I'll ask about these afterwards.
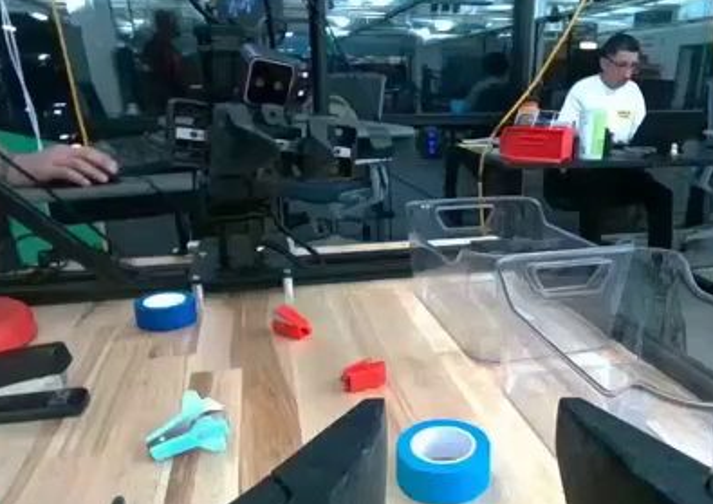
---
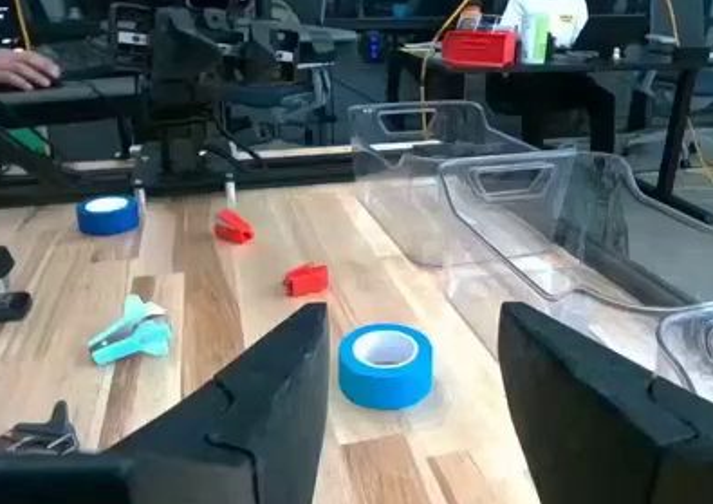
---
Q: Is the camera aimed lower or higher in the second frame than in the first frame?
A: lower
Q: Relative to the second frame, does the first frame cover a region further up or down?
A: up
